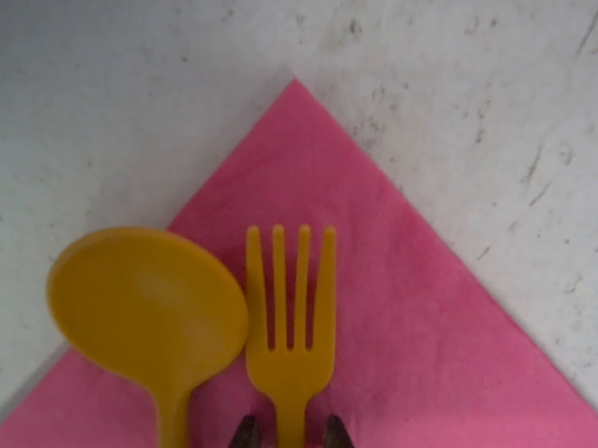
If this photo were rotated 180 degrees, would the spoon near x=147, y=298 end up to the left or right of the fork near x=288, y=369? Answer: right
If this image were rotated 180 degrees, on which side of the spoon near x=147, y=298 would the fork near x=288, y=369 be, right or left? Answer: left
